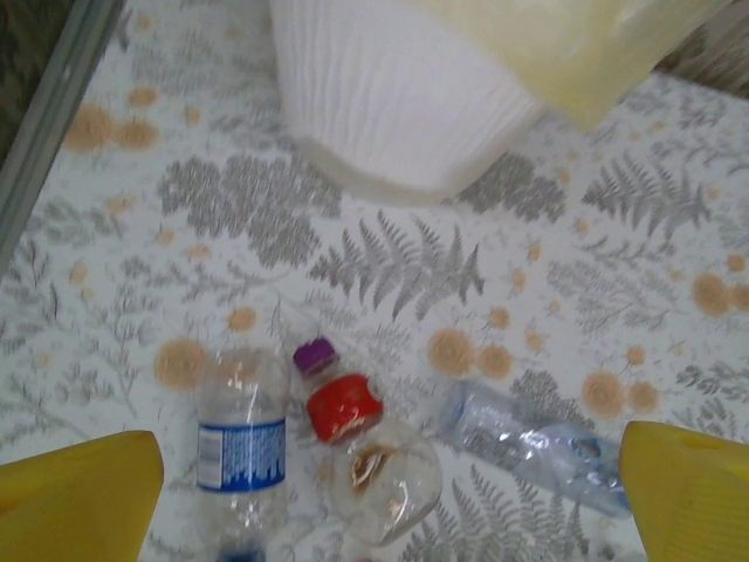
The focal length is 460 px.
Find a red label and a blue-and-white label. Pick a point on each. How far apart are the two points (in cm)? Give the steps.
Red label: at (342, 409), depth ≈ 31.0 cm
Blue-and-white label: at (240, 457), depth ≈ 28.4 cm
Gap across the image ≈ 6.6 cm
Depth gap = 31.0 − 28.4 = 2.6 cm
Distance = √(gap across the image² + depth gap²) = √(6.6² + 2.6²) = 7.1 cm
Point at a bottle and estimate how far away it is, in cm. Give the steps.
Position in the image: (242, 398)
Opposite edges: (198, 454), (285, 455)
Apparent size = √((285 − 198)² + (455 − 454)²) = 87 px
Actual size ≈ 5.4 cm
Depth = focal length × actual size ÷ apparent size = 460 × 5.4 ÷ 87 = 28.6 cm
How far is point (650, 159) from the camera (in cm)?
49.8
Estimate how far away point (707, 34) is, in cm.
50.9
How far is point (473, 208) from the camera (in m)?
0.44
